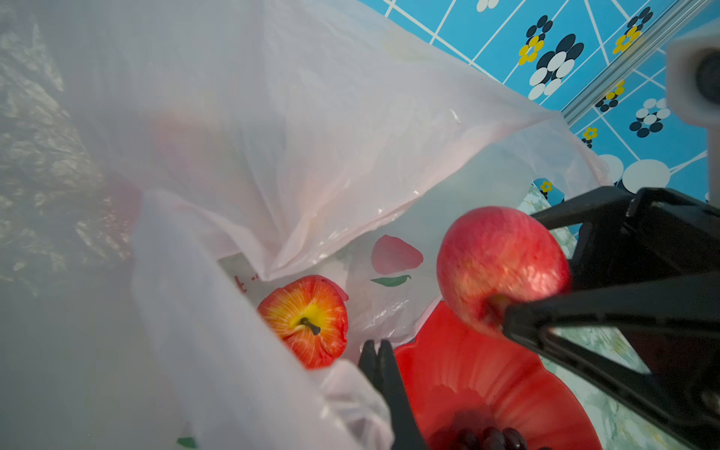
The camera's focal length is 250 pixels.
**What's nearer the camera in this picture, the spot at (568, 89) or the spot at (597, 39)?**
spot at (597, 39)

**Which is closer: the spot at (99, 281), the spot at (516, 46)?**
spot at (99, 281)

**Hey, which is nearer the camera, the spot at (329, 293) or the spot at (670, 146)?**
spot at (329, 293)

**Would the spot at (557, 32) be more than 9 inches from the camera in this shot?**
Yes

